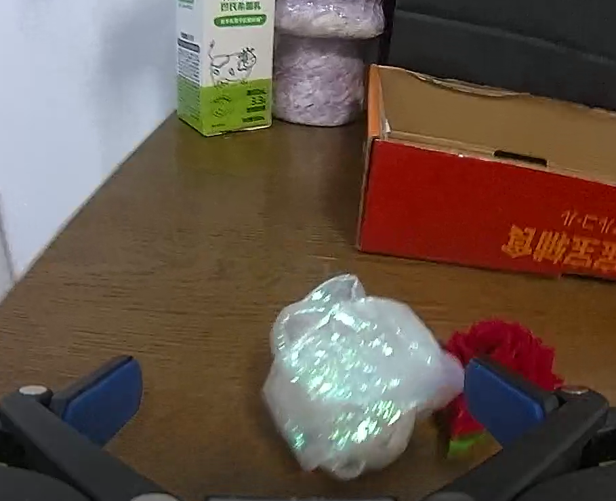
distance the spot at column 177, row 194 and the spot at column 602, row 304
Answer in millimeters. 296 millimeters
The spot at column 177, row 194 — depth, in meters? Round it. 0.35 meters
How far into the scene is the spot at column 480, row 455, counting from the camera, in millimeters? 183 millimeters
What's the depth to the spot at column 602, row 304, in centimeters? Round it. 28 centimeters
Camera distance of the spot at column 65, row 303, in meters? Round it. 0.24 meters
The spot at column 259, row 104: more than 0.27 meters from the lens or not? yes
